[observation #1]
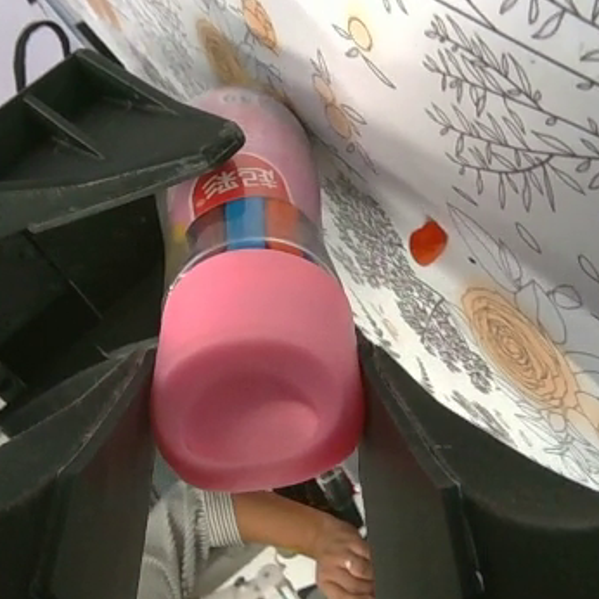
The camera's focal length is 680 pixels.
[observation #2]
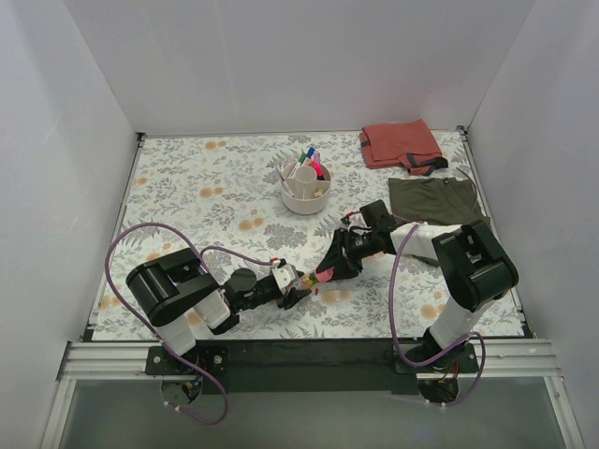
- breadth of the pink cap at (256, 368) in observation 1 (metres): 0.038
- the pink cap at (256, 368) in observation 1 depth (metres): 0.124
